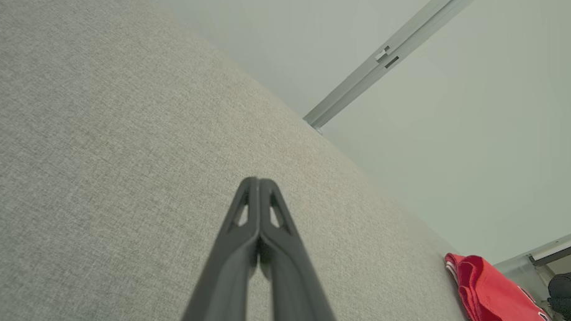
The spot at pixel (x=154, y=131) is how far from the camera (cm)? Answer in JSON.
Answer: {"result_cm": 21.9}
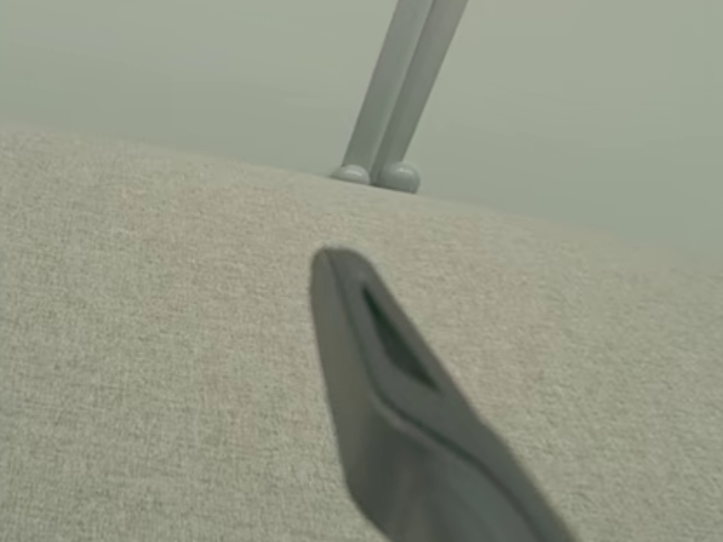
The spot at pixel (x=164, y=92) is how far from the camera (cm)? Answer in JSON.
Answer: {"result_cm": 72.7}
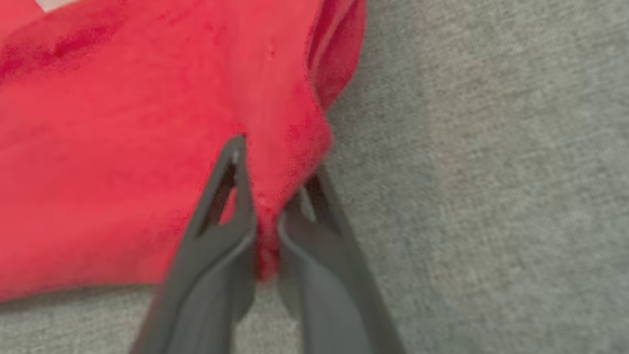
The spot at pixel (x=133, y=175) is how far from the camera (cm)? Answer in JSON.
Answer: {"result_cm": 13.0}
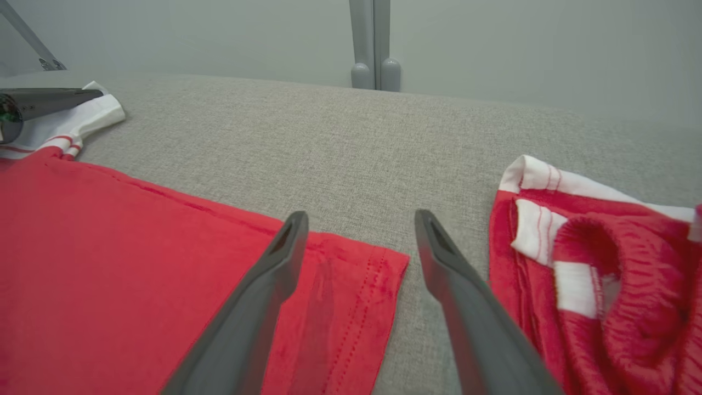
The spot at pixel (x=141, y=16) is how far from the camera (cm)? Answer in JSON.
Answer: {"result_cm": 56.1}
